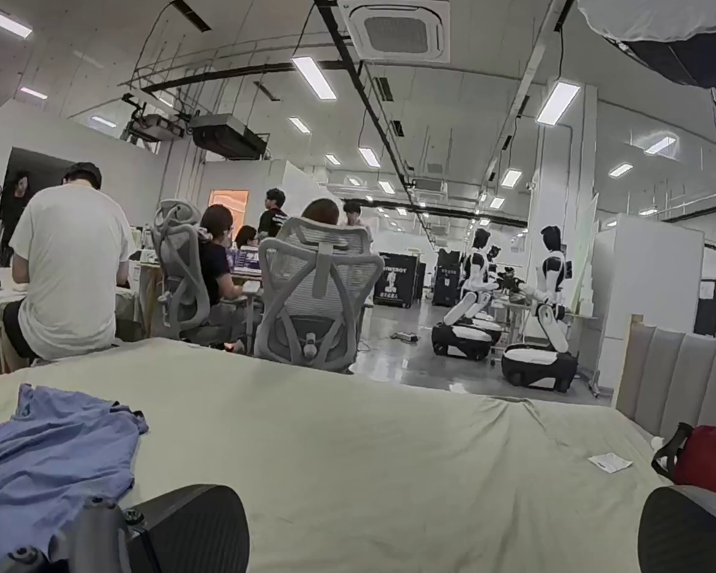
**Question:** 14 ft: is the point at (596, 276) farther than that from the camera?
1) Yes
2) No
**Answer:** 2

**Question:** What depth does the camera see the point at (382, 379) at?
1) 10 ft
2) 26 ft
3) 16 ft
4) 42 ft
**Answer:** 1

**Question:** Please report the distance between the lens and the point at (527, 38).
1) 63 ft
2) 30 ft
3) 14 ft
**Answer:** 3

**Question:** What's the camera's distance to the point at (614, 53)?
1) 24 ft
2) 12 ft
**Answer:** 2

